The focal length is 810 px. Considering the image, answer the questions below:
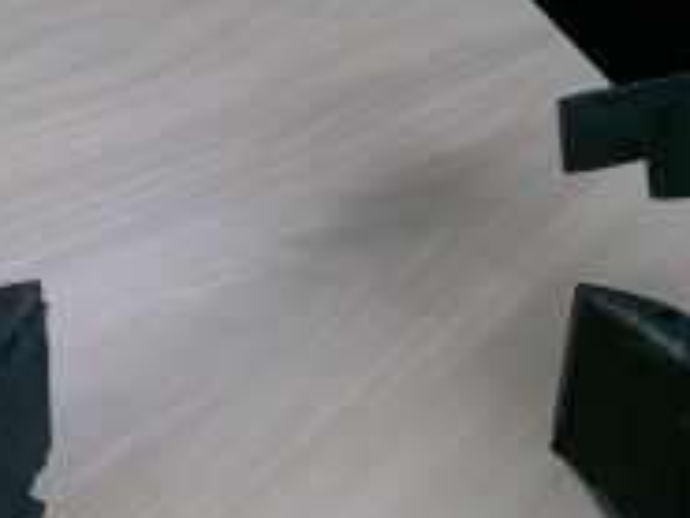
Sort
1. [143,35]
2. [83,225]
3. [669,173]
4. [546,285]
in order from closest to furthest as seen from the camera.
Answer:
[669,173]
[83,225]
[143,35]
[546,285]

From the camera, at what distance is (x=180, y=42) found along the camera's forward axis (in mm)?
324

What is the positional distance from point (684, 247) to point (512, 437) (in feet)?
0.591

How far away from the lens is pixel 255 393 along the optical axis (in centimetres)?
25.3

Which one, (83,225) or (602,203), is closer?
(83,225)

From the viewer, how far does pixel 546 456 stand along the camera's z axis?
0.988 feet

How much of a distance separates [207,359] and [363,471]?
0.201 ft

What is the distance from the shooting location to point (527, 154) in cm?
40.3

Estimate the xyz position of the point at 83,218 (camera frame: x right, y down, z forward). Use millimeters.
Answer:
(-85, -13, 255)

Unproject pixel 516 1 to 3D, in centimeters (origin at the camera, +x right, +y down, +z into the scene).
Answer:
(9.5, -14.6, 48.2)

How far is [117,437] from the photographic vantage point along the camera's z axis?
8.72 inches

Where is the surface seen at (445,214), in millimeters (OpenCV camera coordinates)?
(41, -18, 347)

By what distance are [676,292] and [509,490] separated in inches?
6.49

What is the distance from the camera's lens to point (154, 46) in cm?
31.5

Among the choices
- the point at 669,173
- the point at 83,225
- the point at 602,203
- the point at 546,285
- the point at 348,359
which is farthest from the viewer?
the point at 602,203

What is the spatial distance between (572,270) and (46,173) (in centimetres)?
22.8

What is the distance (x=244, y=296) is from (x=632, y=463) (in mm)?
200

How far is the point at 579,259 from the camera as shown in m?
0.377

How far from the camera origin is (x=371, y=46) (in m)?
0.388

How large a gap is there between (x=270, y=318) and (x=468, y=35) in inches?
9.08

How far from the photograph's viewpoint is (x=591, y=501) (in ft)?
0.985

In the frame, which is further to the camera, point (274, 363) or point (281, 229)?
point (281, 229)

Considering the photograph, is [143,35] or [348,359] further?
[143,35]
